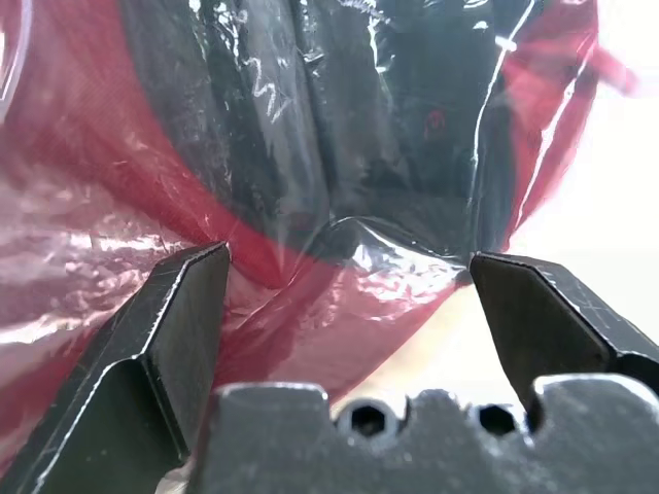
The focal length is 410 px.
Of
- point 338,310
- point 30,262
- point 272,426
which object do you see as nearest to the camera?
point 272,426

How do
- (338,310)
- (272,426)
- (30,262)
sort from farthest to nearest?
1. (338,310)
2. (30,262)
3. (272,426)

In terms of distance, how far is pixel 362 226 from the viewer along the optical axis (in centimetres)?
13.4

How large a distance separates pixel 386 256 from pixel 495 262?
0.044 metres

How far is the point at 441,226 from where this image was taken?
0.445 ft

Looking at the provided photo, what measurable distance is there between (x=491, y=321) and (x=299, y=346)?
0.053m

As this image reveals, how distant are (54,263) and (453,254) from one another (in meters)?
0.114

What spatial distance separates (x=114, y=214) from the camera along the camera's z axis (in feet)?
0.319

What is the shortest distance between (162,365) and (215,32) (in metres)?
0.097

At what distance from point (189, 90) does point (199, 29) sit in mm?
17

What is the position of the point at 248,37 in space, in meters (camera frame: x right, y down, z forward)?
(-0.022, -0.062, 0.120)

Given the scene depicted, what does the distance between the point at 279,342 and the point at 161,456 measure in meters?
0.054

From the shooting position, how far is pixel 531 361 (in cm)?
7.9

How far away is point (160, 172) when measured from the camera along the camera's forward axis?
10.6 centimetres

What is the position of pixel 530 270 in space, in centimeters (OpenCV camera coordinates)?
(4.0, 0.5, 7.9)

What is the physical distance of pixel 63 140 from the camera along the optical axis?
3.60 inches

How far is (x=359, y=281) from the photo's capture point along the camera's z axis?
5.11 inches

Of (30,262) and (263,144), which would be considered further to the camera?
(263,144)

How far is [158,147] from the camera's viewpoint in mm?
107

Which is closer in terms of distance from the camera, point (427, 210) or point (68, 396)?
point (68, 396)

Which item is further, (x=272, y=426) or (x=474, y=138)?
(x=474, y=138)

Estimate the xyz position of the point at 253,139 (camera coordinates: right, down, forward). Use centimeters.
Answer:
(-2.2, -3.3, 12.5)

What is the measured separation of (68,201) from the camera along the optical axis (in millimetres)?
94
